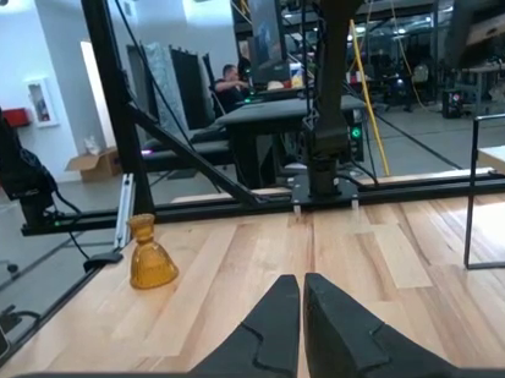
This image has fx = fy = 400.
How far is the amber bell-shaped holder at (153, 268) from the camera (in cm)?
55.0
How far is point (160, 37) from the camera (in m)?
4.805
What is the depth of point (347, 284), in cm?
48.5
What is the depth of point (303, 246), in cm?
60.9
